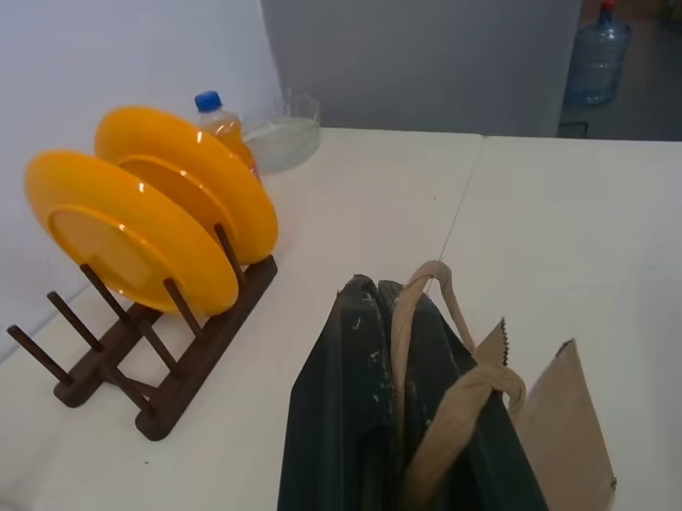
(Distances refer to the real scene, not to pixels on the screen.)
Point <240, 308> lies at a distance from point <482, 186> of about 31.8 centimeters.
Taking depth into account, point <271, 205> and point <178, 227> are 9.7 centimeters apart.
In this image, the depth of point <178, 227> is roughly 29.3 centimeters.
